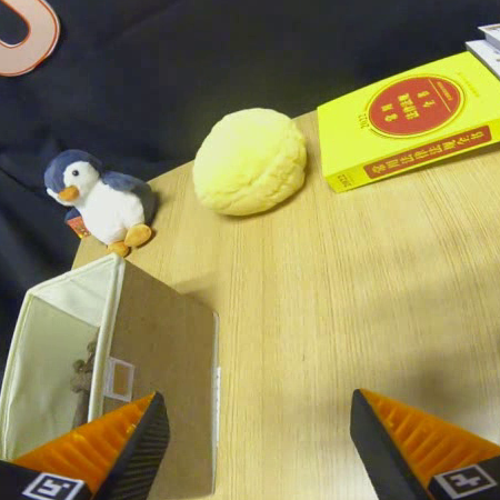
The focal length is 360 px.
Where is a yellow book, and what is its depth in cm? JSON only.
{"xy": [432, 112], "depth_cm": 38.3}
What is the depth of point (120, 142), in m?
0.786
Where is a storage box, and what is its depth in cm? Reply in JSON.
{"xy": [107, 318], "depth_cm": 28.1}
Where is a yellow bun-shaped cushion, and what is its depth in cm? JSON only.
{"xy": [250, 162], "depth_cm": 43.1}
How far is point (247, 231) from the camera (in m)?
0.506
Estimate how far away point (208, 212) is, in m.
0.576
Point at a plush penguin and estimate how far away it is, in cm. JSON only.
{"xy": [117, 201], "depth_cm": 57.2}
